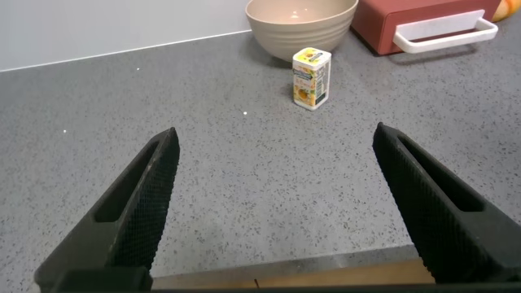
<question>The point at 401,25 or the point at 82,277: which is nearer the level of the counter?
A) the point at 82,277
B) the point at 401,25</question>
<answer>B</answer>
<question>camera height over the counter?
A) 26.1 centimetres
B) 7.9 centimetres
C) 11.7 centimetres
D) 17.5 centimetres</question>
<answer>A</answer>
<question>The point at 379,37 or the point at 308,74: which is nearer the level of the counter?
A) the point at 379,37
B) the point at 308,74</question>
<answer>A</answer>
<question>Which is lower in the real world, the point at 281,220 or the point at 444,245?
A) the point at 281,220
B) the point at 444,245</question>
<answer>A</answer>
